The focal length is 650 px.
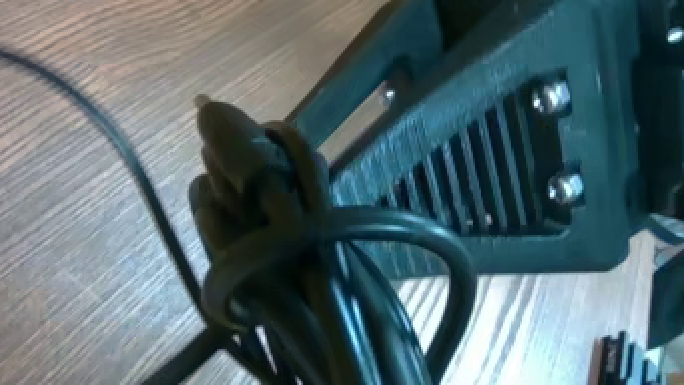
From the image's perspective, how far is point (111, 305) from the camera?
0.850 feet

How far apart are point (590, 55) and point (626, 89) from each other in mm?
14

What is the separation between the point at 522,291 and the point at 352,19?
219mm

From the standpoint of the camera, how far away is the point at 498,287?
421mm

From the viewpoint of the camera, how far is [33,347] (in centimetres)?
23.6

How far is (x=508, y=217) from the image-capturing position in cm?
14.1

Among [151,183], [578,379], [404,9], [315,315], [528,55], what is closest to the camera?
[315,315]

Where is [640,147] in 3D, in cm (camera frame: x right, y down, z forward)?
(6.9, -1.1, 14.3)

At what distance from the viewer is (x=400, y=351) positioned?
2.99 inches

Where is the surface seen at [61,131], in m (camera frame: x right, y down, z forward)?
(-0.111, -0.024, 0.280)

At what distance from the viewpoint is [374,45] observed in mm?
169

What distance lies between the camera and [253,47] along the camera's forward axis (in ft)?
1.224

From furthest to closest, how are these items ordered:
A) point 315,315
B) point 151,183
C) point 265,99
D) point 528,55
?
point 265,99 → point 151,183 → point 528,55 → point 315,315

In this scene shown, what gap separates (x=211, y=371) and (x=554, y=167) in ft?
0.604

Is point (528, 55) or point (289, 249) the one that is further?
point (528, 55)

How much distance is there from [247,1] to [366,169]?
282 mm

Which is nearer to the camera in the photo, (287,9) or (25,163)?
(25,163)

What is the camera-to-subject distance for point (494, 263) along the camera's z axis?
141 mm

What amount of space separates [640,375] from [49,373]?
0.396m

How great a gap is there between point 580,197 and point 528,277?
32.6cm

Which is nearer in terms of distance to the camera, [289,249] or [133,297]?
[289,249]

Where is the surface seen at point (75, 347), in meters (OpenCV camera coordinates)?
(-0.095, 0.056, 0.244)

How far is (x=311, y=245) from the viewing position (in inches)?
3.30
